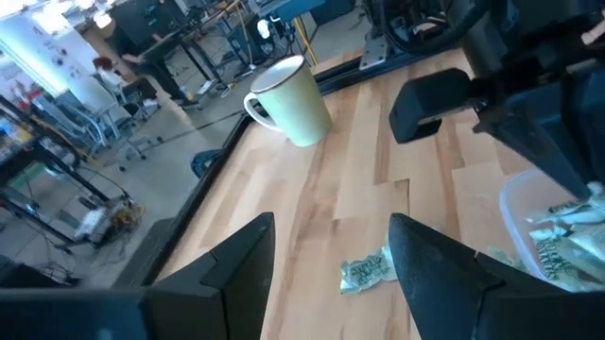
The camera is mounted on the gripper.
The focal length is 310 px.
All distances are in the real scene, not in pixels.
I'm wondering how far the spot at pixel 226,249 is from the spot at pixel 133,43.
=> About 401.6 cm
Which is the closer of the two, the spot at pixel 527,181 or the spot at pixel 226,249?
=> The spot at pixel 226,249
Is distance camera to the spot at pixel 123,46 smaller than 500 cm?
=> Yes
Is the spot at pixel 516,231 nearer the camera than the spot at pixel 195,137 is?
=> Yes
